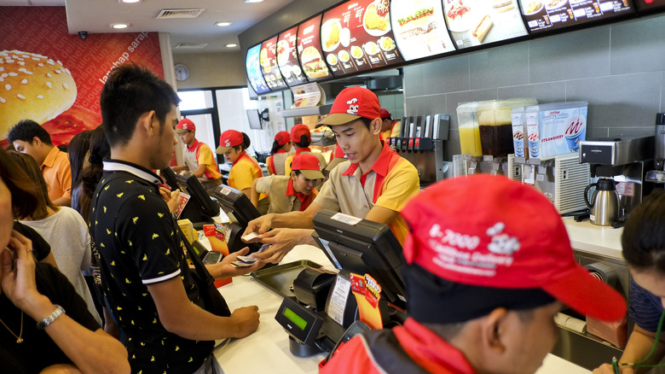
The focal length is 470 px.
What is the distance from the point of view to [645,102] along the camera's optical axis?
285 centimetres

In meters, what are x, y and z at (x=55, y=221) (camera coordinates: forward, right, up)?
(2.22, -1.31, -0.16)

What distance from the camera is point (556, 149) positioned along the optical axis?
3.01m

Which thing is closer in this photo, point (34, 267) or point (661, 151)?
point (34, 267)

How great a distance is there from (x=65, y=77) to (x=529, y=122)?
658cm

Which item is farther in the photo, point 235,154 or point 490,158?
point 235,154

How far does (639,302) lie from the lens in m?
1.48

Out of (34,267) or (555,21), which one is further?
(555,21)

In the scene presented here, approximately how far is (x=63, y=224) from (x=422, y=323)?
2130mm

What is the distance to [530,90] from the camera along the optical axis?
11.6 feet

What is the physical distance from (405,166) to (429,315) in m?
1.56

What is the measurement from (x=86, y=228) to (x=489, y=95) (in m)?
3.13

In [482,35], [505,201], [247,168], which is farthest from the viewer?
[247,168]

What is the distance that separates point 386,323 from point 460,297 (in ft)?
2.33

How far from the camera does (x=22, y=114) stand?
6.59 metres

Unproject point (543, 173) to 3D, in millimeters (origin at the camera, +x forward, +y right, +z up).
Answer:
(3051, 1375, 86)

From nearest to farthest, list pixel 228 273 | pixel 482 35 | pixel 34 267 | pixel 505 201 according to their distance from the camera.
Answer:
pixel 505 201, pixel 34 267, pixel 228 273, pixel 482 35

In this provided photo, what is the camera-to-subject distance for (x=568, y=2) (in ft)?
8.96

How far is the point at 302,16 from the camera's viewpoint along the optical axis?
609 cm

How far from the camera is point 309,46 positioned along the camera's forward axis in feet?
18.7

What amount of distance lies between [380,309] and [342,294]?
0.25 m

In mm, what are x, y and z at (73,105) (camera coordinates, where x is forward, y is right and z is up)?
(6980, -3857, 1214)

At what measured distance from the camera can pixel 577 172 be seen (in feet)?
10.0
